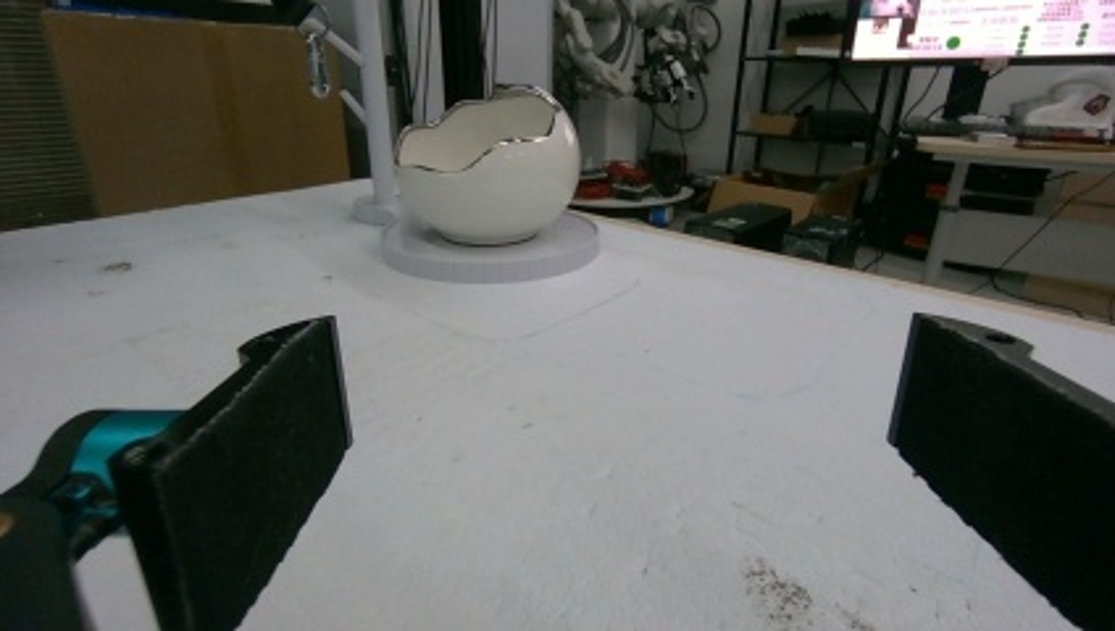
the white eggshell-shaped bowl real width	4.8 in
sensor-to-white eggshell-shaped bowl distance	14.1 in
